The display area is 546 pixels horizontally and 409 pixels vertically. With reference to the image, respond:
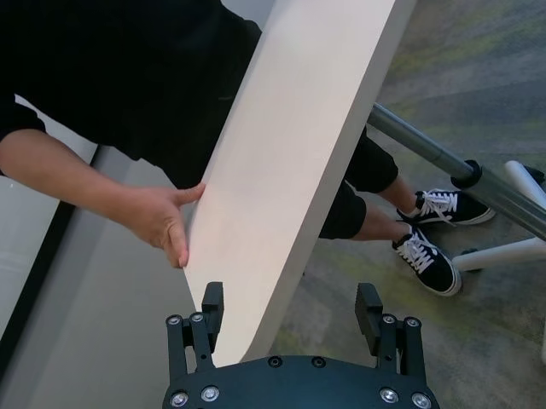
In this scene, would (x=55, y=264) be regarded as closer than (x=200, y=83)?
No

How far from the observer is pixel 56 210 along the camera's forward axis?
4.031 ft

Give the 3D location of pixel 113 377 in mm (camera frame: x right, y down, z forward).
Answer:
(-664, 720, 1411)

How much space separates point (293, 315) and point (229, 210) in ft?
3.917

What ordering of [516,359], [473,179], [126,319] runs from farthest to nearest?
1. [126,319]
2. [516,359]
3. [473,179]

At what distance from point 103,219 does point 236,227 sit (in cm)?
116.5

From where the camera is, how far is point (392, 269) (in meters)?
1.075

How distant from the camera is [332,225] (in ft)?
2.704

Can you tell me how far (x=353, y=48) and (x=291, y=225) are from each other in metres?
0.127

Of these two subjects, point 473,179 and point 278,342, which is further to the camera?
point 278,342

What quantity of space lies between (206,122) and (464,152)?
0.804 metres

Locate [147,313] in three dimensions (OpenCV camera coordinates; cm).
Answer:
(-52.3, 45.2, 143.1)

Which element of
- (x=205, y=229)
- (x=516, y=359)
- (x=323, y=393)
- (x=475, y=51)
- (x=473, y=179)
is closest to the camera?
(x=323, y=393)

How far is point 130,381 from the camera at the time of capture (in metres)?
1.448

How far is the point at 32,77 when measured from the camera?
0.525 meters

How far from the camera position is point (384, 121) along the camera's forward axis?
433 mm

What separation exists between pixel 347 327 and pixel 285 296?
3.384 ft

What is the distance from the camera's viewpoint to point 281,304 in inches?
8.38

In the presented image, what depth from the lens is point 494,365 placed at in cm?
74.7

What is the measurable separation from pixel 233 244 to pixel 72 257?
1.218 m

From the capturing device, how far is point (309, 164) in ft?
0.742

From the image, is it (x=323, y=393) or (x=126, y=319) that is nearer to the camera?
(x=323, y=393)

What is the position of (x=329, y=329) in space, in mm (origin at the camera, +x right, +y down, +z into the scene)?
(222, 444, 1221)
